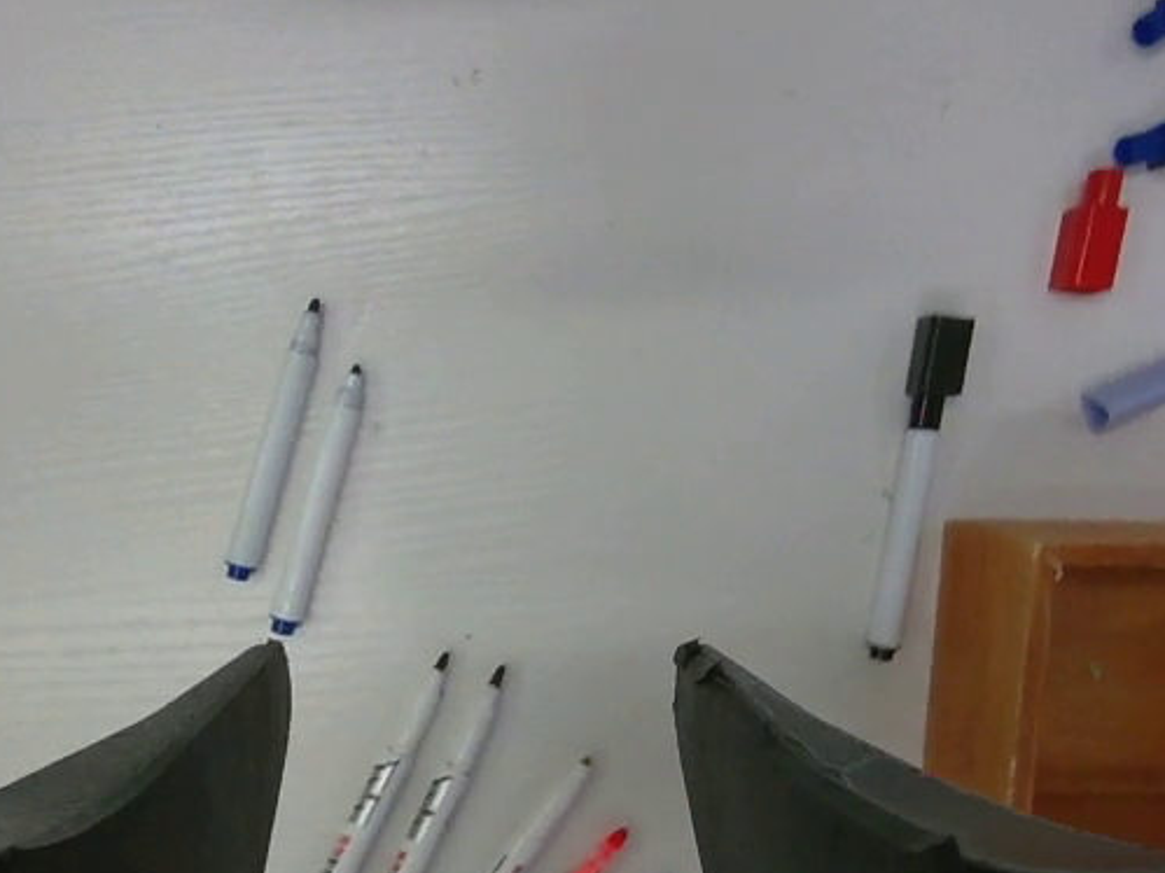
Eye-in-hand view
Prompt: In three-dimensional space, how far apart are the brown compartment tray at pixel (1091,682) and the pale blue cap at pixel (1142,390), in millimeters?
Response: 90 millimetres

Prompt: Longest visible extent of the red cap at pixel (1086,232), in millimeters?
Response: 36 millimetres

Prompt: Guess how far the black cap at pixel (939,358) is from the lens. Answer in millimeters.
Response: 261 millimetres

